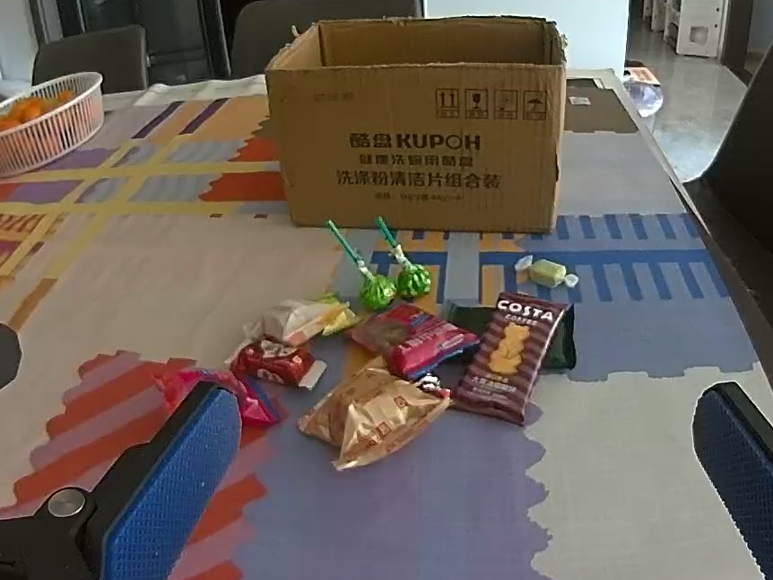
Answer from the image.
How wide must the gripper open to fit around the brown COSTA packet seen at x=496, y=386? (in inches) about 1.6 inches
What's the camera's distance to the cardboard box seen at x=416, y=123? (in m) about 0.413 metres
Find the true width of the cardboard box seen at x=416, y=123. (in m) about 0.231 metres
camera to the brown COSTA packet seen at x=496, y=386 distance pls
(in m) about 0.314 metres
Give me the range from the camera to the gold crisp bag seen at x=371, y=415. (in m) about 0.267 metres
